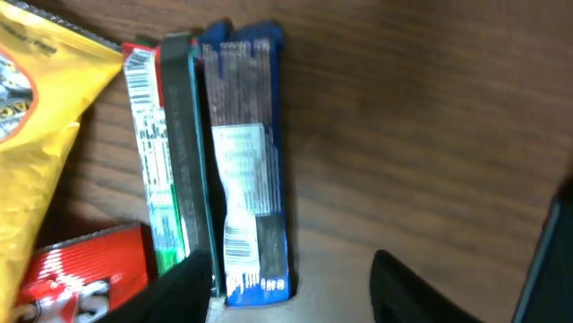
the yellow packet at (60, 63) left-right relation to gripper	left
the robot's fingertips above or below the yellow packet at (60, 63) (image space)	below
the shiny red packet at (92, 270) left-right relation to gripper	left
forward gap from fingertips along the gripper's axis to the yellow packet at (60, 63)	0.059 m
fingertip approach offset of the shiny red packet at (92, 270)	0.032 m
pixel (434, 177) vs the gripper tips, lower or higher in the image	higher
